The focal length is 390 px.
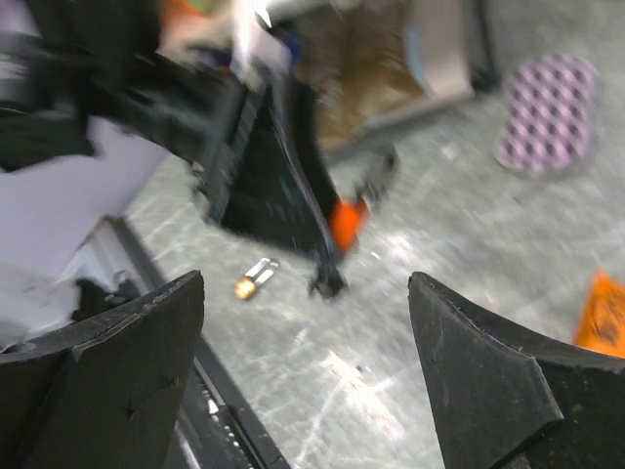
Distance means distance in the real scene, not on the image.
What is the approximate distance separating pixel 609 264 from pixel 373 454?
1.006 feet

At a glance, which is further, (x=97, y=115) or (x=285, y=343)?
(x=285, y=343)

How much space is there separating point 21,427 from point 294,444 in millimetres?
448

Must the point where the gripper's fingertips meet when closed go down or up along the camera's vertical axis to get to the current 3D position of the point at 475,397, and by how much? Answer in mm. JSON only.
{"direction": "down", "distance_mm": 18}

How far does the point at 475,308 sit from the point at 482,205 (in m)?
0.38

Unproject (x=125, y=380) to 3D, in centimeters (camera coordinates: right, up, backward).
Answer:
(-4.6, -3.5, -8.9)

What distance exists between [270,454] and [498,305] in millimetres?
320

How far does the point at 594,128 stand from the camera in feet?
1.37

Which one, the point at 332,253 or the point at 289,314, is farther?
the point at 289,314

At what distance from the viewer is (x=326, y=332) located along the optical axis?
48.3cm

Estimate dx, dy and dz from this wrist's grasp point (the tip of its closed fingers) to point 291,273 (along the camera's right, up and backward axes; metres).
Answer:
(-0.034, -0.039, -0.391)

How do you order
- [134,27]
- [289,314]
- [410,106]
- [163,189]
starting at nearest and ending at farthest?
[134,27]
[410,106]
[289,314]
[163,189]

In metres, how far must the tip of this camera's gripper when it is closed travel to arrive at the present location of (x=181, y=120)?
0.15

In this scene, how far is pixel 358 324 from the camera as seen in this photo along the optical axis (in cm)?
46.7

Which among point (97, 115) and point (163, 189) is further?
point (163, 189)

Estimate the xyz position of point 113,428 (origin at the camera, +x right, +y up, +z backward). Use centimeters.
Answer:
(-4.6, -4.4, -8.4)

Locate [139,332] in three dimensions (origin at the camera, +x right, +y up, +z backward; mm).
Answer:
(-45, -25, -95)

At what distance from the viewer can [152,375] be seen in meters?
0.10

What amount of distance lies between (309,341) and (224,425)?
162 millimetres

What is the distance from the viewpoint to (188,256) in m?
0.65

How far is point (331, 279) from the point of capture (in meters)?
0.25

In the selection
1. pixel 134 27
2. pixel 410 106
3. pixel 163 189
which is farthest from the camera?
pixel 163 189

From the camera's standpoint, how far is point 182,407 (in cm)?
54.4

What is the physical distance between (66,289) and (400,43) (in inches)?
22.15

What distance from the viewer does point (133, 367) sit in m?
0.09

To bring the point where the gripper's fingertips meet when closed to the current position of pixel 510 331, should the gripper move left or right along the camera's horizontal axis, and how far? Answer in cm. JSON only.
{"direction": "right", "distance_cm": 4.9}

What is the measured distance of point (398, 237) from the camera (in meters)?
0.48
